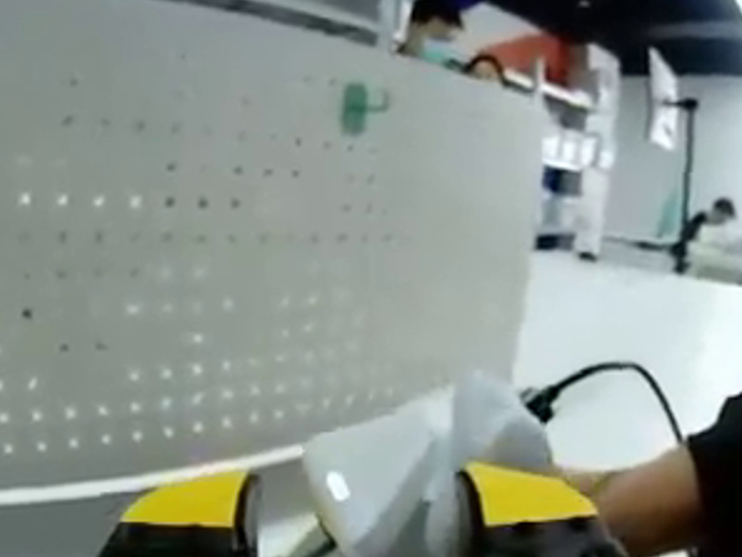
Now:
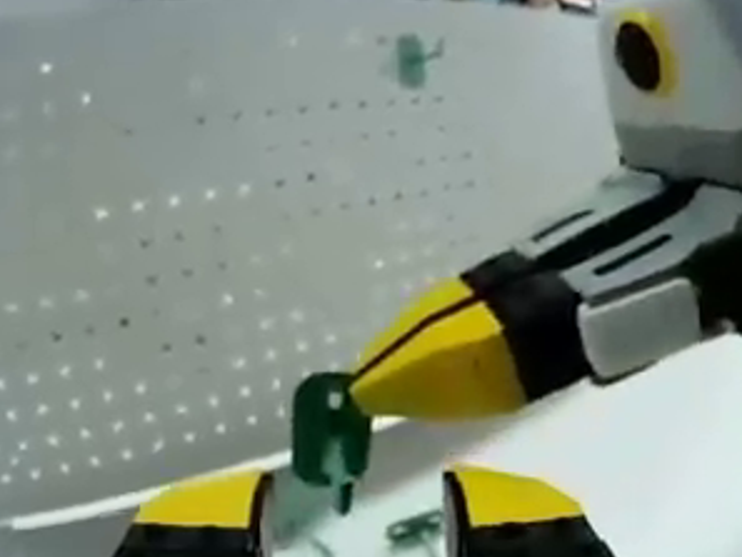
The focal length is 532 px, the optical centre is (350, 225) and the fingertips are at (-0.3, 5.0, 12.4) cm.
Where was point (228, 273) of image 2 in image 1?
[138, 284]
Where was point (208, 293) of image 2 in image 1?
[115, 300]
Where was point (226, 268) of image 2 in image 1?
[137, 278]
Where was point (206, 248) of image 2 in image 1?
[121, 254]
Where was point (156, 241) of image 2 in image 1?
[74, 237]
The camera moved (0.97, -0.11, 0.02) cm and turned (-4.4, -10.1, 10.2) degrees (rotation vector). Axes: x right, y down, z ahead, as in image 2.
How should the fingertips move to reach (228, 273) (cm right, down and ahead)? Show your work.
In image 1: (138, 284)
Lens distortion: too large to triangulate
Depth ≈ 37.7 cm
Right of the camera ≈ -8.8 cm
Down from the camera ≈ 3.5 cm
Offset = (right, down, depth) − fingertips = (-8.8, 3.5, 37.7) − (-0.3, 5.0, 12.4) = (-8.5, -1.5, 25.3) cm
Between the fingers? no
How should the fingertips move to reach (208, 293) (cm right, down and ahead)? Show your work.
In image 1: (115, 300)
Lens distortion: too large to triangulate
Depth ≈ 37.1 cm
Right of the camera ≈ -10.2 cm
Down from the camera ≈ 4.9 cm
Offset = (right, down, depth) − fingertips = (-10.2, 4.9, 37.1) − (-0.3, 5.0, 12.4) = (-9.9, -0.1, 24.7) cm
Between the fingers? no
